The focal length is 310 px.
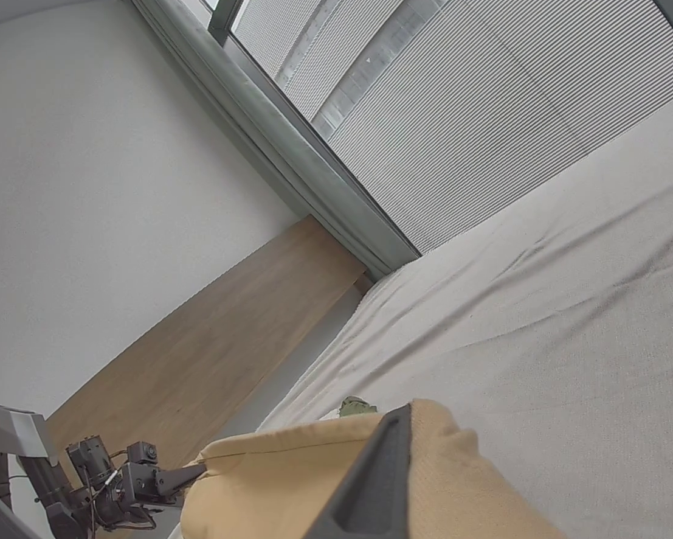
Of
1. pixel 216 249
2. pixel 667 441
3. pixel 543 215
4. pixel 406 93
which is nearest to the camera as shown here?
pixel 667 441

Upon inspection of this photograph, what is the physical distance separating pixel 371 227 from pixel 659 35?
131.1 centimetres

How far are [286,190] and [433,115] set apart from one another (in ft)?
2.617

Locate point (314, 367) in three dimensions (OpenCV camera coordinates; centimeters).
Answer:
(-8.6, 34.0, 110.5)

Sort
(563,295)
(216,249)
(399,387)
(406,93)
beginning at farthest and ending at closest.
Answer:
(216,249), (406,93), (399,387), (563,295)

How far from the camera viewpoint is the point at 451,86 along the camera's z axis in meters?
0.973

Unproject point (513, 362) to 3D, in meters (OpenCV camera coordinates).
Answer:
(0.227, 0.128, 0.364)

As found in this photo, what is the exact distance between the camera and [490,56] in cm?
83.3

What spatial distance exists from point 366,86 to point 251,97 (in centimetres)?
53.3

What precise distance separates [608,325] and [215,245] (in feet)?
4.419

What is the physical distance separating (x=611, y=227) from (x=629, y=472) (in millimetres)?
394

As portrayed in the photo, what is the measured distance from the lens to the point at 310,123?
4.768 ft

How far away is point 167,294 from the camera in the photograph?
3.768 feet

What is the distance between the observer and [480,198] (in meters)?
1.122

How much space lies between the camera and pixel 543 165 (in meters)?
0.908

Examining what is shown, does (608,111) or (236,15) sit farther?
(236,15)

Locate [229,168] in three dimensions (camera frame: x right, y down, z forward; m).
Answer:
(-0.544, -0.483, 1.522)

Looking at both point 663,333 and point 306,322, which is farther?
point 306,322

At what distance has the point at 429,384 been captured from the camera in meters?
0.491

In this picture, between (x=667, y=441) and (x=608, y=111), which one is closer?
(x=667, y=441)

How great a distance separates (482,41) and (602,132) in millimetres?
518

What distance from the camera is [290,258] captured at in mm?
1394

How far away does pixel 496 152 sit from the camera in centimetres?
99.4
